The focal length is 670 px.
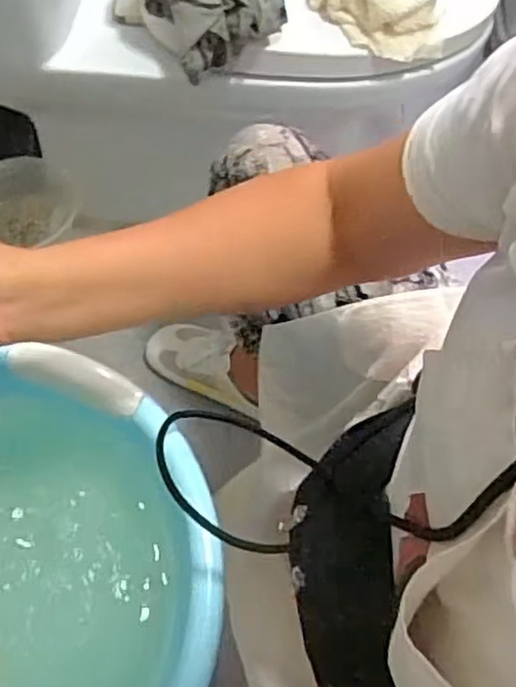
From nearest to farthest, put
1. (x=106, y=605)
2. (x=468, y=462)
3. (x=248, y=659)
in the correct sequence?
1. (x=468, y=462)
2. (x=106, y=605)
3. (x=248, y=659)

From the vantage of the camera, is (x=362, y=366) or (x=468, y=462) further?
(x=362, y=366)

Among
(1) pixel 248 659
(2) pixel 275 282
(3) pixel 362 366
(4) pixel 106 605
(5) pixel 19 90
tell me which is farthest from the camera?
(5) pixel 19 90

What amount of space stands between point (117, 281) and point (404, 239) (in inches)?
6.88

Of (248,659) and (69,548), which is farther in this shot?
(248,659)

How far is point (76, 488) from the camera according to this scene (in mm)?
564

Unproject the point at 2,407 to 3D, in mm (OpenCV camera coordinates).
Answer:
(-212, 51, 553)

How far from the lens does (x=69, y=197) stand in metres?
1.010

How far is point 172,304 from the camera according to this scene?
414 millimetres

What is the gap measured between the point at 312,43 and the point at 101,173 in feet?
1.327

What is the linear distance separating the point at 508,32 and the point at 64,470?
47.66 inches

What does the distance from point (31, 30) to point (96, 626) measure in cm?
64.2

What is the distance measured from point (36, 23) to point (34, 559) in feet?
1.941

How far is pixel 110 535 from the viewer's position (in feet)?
1.796

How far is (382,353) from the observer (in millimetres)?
580

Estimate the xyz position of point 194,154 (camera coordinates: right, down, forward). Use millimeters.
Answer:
(-92, -274, 937)

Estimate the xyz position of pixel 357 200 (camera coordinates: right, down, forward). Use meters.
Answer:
(0.059, -0.086, 0.396)

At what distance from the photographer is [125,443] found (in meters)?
0.554

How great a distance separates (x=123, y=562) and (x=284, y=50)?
22.21 inches

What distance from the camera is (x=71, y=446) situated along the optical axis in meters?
0.568

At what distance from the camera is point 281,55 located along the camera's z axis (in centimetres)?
74.7

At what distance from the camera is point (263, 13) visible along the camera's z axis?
703 millimetres
